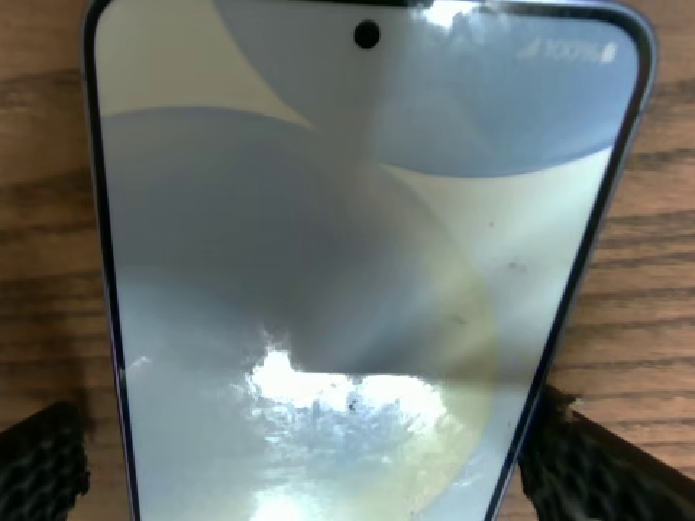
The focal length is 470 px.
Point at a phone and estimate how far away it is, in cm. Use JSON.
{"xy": [359, 151], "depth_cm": 6.5}
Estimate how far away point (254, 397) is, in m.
0.083
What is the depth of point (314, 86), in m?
0.062
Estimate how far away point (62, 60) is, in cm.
7.0
